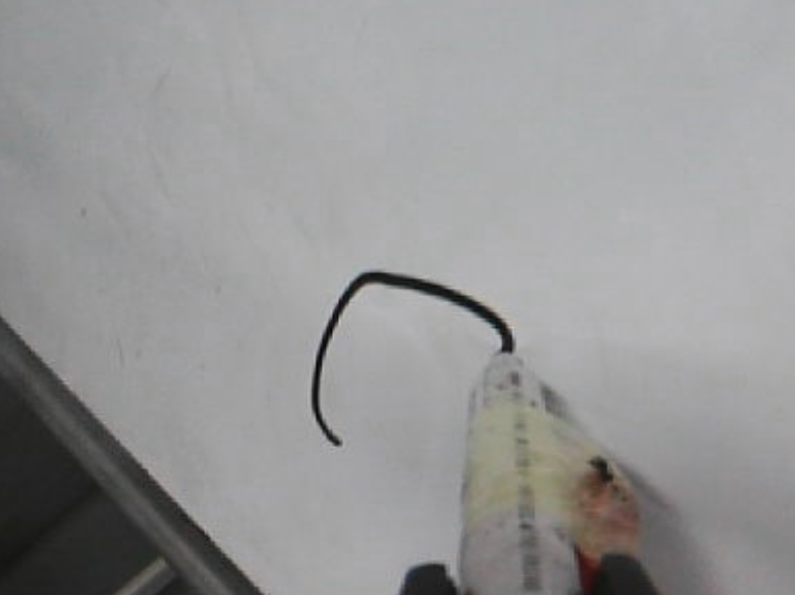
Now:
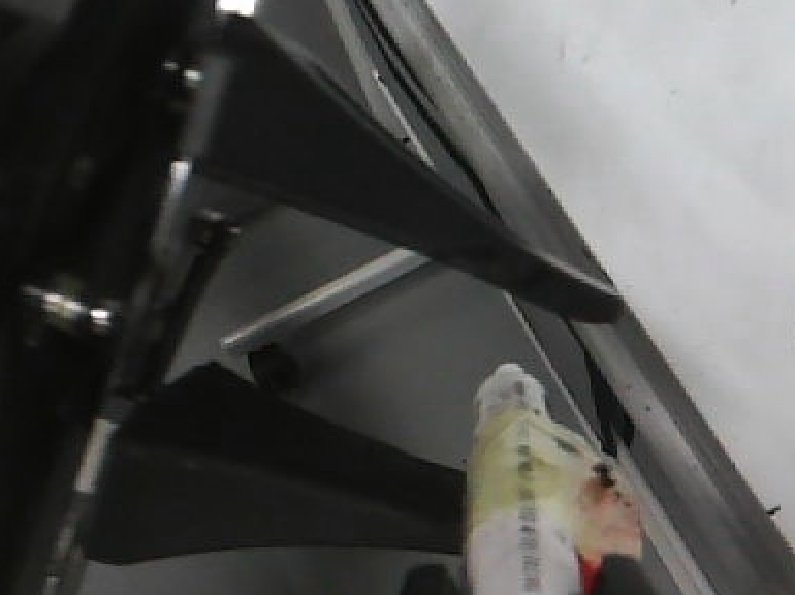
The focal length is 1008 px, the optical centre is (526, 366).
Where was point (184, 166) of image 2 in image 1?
moved
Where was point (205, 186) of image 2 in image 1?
moved
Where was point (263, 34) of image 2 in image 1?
moved
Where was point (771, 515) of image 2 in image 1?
out of view
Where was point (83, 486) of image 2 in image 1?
out of view
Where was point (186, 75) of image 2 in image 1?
out of view
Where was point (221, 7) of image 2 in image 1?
out of view
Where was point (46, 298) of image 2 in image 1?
out of view
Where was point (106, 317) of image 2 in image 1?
out of view
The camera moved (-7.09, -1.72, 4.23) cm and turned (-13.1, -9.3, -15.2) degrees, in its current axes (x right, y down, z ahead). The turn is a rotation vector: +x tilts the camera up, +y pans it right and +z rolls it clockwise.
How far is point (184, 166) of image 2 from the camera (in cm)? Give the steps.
In image 1: it moved, so can't triangulate
Depth: about 14.5 cm
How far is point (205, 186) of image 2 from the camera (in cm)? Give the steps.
In image 1: it moved, so can't triangulate
Depth: about 15.9 cm
